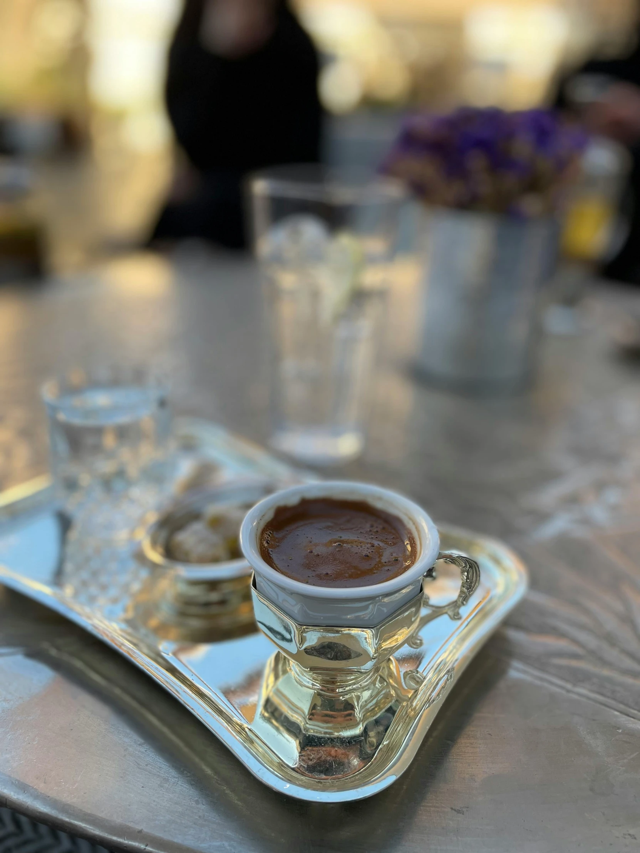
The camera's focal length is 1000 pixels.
> need width of the small silver bowl at (203,579)
[1] 2.5 cm
[2] 7.9 cm
[3] 3.7 cm
[4] 5.4 cm
[4] 5.4 cm
> how long the metal flower vase in real life
[1] 10.6 cm
[2] 2.9 cm
[3] 5.5 cm
[1] 10.6 cm
> Tell me how wide the white porcelain cup is.
[1] 6.1 cm
[2] 3.0 cm
[3] 8.7 cm
[4] 4.3 cm
[1] 6.1 cm
> Compute the real length of the cup pedestal base.
[1] 7.7 cm
[2] 3.3 cm
[3] 5.0 cm
[4] 2.1 cm
[3] 5.0 cm
> Whats the length of the clear drinking glass at (322,299)
[1] 15.4 cm
[2] 29.7 cm
[1] 15.4 cm
